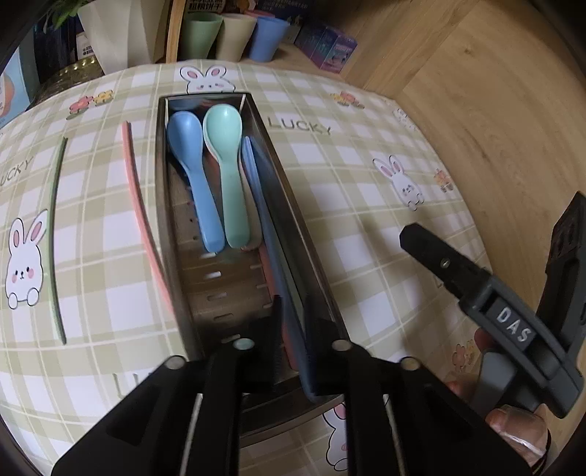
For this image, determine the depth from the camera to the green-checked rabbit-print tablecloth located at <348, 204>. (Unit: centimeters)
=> 23.0 cm
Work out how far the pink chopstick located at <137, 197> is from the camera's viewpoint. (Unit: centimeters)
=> 15.4 cm
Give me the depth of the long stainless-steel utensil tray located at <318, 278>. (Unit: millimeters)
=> 142 mm
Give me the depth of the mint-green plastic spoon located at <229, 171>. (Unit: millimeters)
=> 157 mm
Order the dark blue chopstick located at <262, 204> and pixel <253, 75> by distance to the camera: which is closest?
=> the dark blue chopstick located at <262, 204>
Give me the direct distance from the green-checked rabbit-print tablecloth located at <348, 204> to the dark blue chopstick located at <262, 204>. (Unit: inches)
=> 4.1 in
